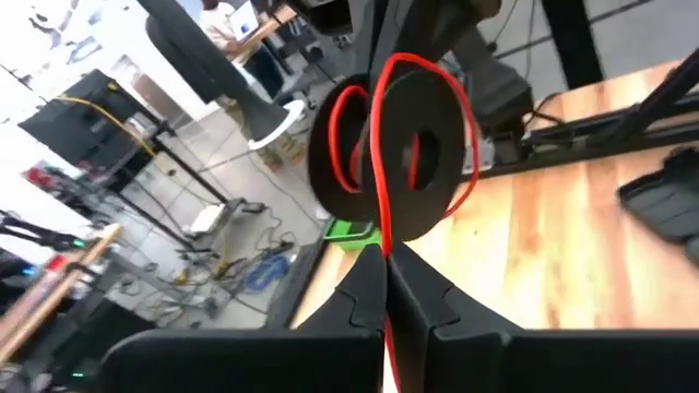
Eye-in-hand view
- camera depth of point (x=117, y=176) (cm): 244.3
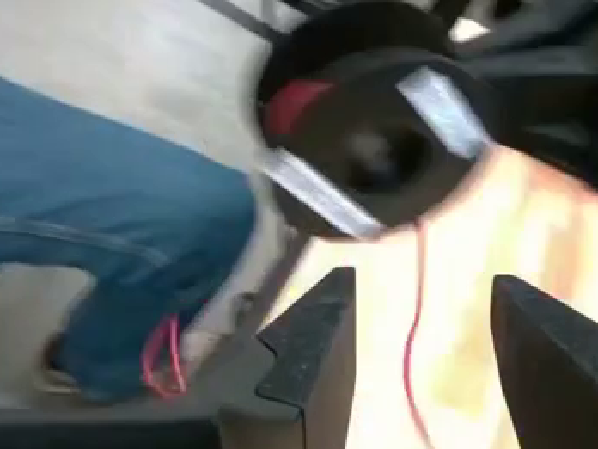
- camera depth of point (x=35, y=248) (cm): 57.6
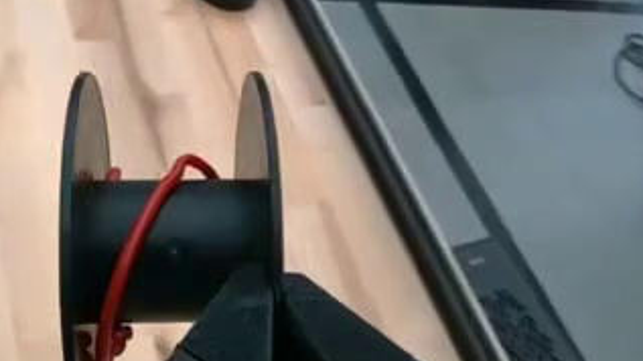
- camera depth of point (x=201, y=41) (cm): 60.7
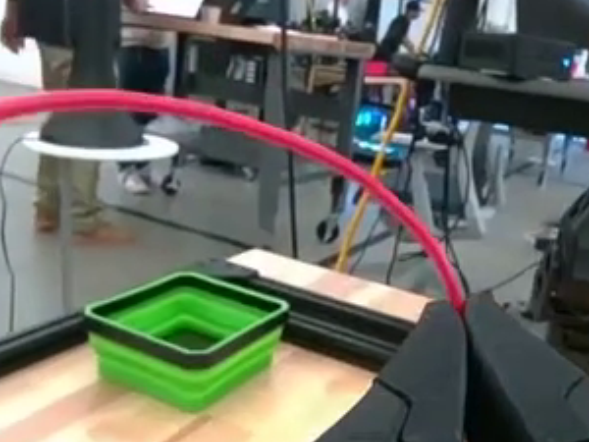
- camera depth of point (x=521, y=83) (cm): 78.7
